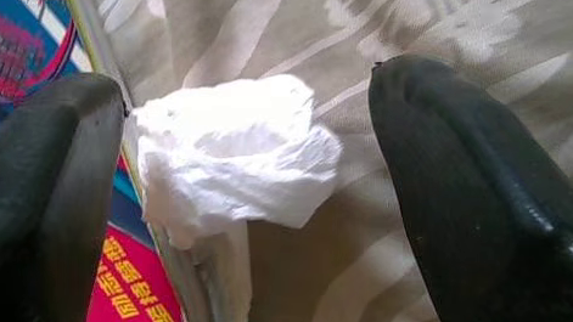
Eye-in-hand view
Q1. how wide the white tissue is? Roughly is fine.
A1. Around 3 cm.

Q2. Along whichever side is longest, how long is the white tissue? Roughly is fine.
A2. Around 4 cm.

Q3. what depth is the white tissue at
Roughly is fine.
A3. Around 10 cm.

